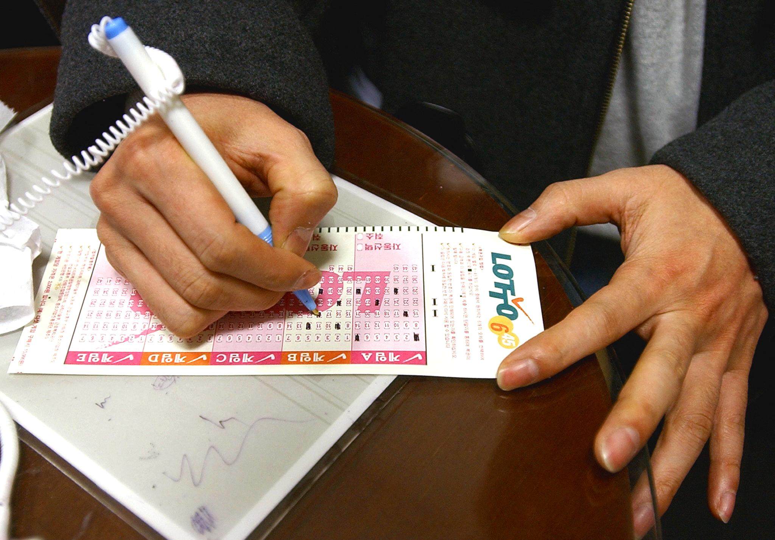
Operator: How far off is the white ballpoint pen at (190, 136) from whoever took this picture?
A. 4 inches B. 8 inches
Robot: B
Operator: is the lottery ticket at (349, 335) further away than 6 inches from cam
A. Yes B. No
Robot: A
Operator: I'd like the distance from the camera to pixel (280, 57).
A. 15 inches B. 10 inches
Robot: B
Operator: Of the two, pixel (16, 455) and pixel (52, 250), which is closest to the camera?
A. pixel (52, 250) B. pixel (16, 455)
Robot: B
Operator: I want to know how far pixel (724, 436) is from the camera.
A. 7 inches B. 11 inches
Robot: B
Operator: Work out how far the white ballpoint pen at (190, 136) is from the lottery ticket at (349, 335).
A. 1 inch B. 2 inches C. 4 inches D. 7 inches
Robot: C
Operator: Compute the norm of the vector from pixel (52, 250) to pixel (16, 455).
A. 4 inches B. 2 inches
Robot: A
